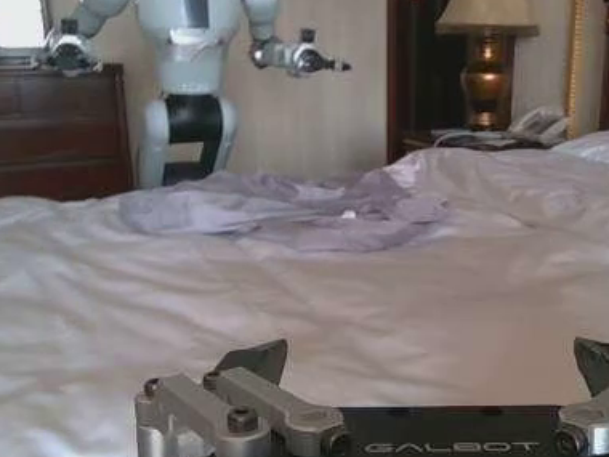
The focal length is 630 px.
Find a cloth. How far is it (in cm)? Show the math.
Pixel: (358, 214)
Opposite edges: (122, 213), (444, 210)
Apparent span = √((444 - 122)² + (213 - 210)²) = 322 px
Physical span ≈ 61.2 cm
Distance = focal length · physical span / apparent span = 630 · 61.2 / 322 = 119.7 cm
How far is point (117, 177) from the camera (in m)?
2.82
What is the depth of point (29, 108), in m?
2.58
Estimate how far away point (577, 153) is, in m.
1.97
